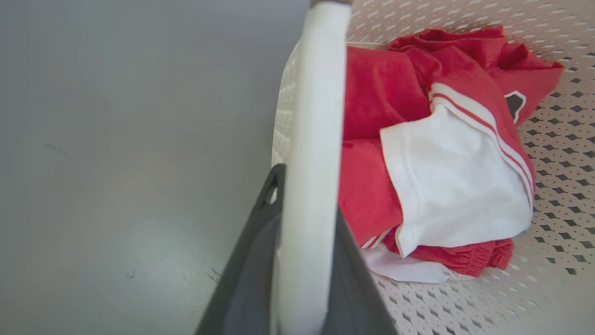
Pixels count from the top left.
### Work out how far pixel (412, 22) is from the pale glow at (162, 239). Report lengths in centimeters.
About 23.7 cm

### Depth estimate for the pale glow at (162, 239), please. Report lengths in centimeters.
About 20.0 cm

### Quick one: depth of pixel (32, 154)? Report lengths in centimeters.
About 16.8 cm

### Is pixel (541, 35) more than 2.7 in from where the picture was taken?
Yes

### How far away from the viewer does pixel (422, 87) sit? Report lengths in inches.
About 6.1 in

